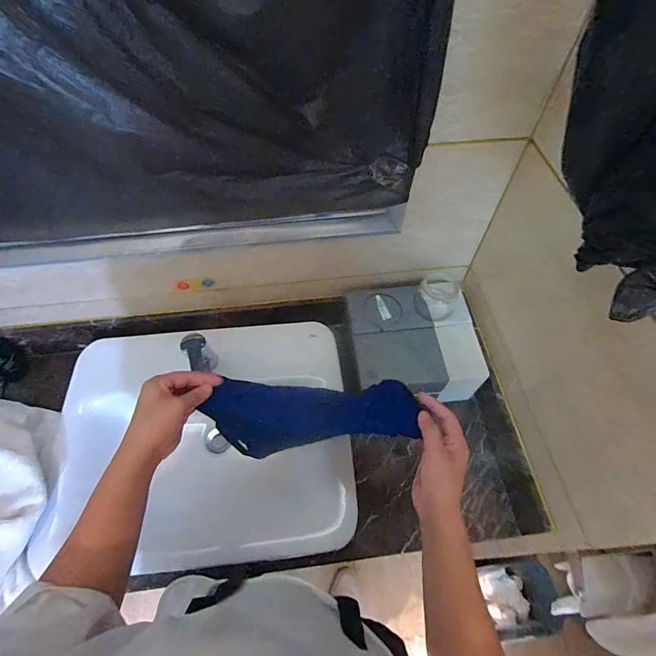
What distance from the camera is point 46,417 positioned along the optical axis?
0.743 metres

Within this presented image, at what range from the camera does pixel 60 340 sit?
847 mm

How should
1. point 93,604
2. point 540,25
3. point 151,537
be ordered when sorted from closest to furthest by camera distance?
point 93,604, point 540,25, point 151,537

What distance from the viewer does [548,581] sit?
1.091m

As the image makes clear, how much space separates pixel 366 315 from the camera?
2.682 ft

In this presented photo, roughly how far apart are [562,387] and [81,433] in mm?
845

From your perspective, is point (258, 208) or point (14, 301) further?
point (14, 301)

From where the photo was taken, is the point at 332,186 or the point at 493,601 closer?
the point at 332,186

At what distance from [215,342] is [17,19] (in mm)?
536

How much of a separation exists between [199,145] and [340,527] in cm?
63.5

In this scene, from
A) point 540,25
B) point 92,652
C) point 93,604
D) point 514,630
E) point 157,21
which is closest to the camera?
point 92,652

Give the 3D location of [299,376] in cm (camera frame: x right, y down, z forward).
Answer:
(-6.2, 10.3, 82.7)

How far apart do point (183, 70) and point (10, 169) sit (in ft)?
1.167

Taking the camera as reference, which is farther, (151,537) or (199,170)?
(151,537)

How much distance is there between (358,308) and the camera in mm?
828

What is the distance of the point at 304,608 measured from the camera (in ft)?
1.306

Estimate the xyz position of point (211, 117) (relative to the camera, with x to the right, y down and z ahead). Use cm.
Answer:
(-14.8, -26.8, 49.4)

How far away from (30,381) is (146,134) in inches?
26.87

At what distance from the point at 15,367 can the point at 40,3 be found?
743 millimetres

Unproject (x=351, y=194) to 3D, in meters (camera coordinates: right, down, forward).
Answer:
(0.037, -0.210, 0.610)

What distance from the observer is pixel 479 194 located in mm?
731

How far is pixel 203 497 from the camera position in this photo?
2.514 feet

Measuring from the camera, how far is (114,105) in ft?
1.513
